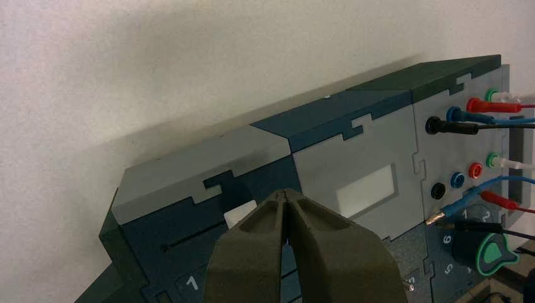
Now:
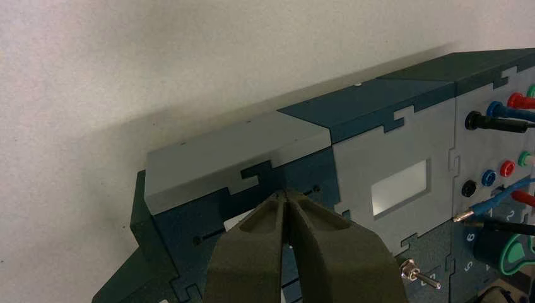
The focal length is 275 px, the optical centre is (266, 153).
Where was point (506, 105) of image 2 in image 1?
[465, 109]
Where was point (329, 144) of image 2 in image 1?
[289, 153]
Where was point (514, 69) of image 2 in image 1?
[468, 75]
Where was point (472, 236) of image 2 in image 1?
[449, 238]
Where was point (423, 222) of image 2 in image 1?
[395, 225]
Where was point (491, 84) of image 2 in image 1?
[447, 91]
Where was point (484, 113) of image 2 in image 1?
[443, 118]
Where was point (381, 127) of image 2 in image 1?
[340, 135]
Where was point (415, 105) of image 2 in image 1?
[372, 113]
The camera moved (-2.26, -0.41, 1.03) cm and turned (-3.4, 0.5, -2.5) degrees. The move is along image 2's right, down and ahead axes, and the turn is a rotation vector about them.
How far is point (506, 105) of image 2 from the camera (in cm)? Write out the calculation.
Match in image 1: (465, 109)
Lens distortion: small
With the camera's turn undone = (465, 109) rotated by (3.4, -0.5, 2.5) degrees = (465, 101)
Disparity in x = 465 - 506 = -41 px
Pixels from centre = 465 - 266 = 199 px
Depth = (focal length × move right - pixels from centre × move ahead) / disparity = (275 × (-2.26) - 199 × 1.03) / (-41) = (-621.5 - 204.97) / (-41) = -826.47 / (-41) = 20.2 cm
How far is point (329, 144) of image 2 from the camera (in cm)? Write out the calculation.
Match in image 1: (289, 153)
Lens distortion: small
With the camera's turn undone = (289, 153) rotated by (3.4, -0.5, 2.5) degrees = (287, 138)
Disparity in x = 287 - 329 = -42 px
Pixels from centre = 287 - 266 = 21 px
Depth = (focal length × move right - pixels from centre × move ahead) / disparity = (275 × (-2.26) - 21 × 1.03) / (-42) = (-621.5 - 21.63) / (-42) = -643.13 / (-42) = 15.3 cm
